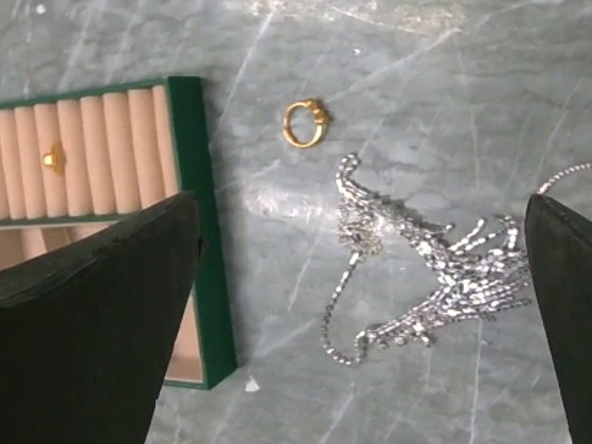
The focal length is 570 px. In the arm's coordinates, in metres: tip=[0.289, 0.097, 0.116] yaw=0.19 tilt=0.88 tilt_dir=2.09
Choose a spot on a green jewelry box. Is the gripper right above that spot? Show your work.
Green jewelry box: at (16, 178)
Going straight down, the gripper lands at: (460, 166)
Gap right in the image ≈ -0.249 m
Gap up in the image ≈ -0.013 m
Image right, in the arm's axes = (cos(yaw), sin(yaw)) = (cos(0.19), sin(0.19)) = (0.982, 0.189)
Image up, in the arm's axes = (-sin(yaw), cos(yaw)) = (-0.189, 0.982)
Move = gap right · image right + gap up · image up = -0.249 · (0.982, 0.189) + (-0.013) · (-0.189, 0.982) = (-0.242, -0.060) m
Goal = tip + move = (0.289, 0.097) + (-0.242, -0.060) = (0.047, 0.037) m
Distance to move = √((-0.242)² + (-0.060)²) = 0.249 m
Lined up (within 0.02 m)? 0.249 ≥ 0.02, so no
